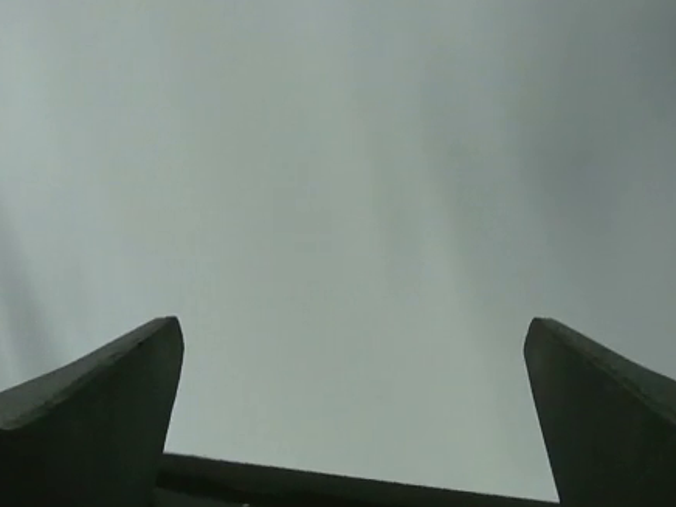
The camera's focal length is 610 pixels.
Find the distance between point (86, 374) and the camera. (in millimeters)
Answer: Around 101 mm.
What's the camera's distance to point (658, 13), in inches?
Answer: 9.6 in from the camera.
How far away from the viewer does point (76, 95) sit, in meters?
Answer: 0.480 m.
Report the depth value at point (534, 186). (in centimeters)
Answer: Estimated at 28.5 cm.
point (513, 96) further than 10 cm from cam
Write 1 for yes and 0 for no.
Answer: 1
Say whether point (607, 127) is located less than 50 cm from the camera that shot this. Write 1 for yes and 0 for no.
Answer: 1
